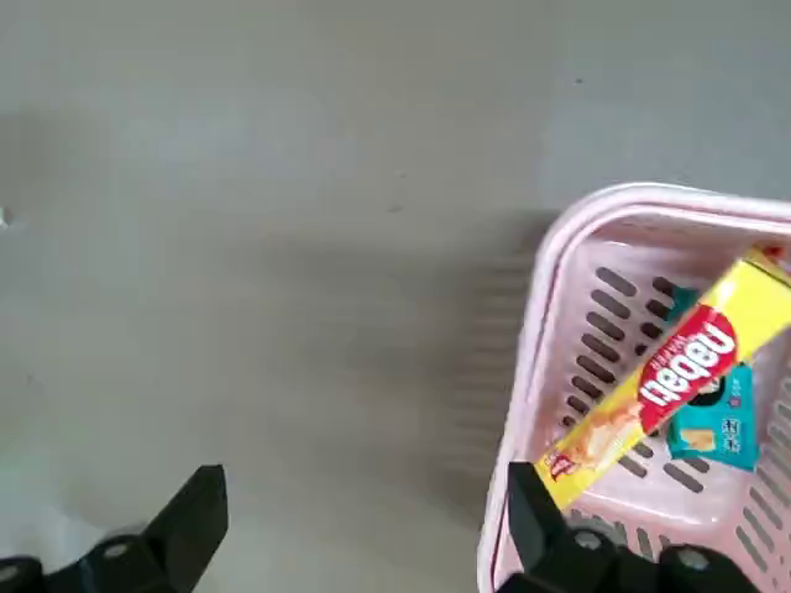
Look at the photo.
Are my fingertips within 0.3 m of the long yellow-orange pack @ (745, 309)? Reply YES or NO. YES
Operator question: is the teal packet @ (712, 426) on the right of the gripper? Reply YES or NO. YES
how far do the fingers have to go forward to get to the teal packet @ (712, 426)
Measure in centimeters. Around 18 cm
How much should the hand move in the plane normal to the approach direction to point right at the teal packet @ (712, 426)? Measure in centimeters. 23 cm right, 6 cm down
